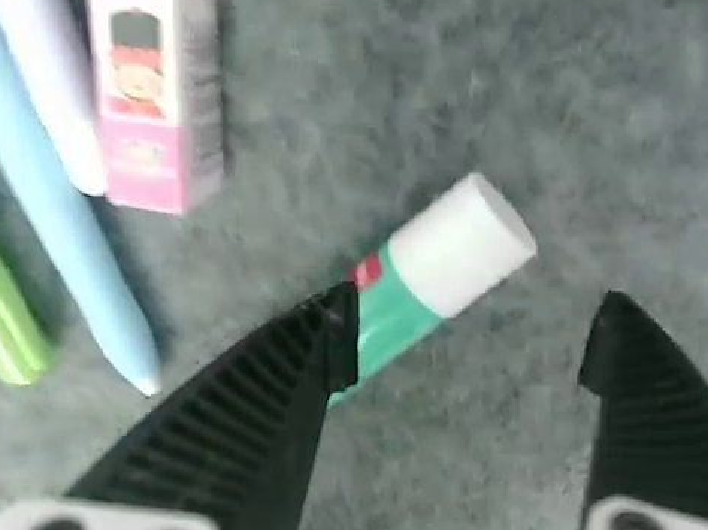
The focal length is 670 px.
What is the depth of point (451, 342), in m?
0.152
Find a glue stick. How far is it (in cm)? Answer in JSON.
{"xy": [427, 269], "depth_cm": 12.7}
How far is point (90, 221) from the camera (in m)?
0.138
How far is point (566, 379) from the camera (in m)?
0.155
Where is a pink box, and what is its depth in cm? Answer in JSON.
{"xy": [145, 115], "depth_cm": 12.1}
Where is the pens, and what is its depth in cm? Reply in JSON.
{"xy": [17, 160], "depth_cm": 12.9}
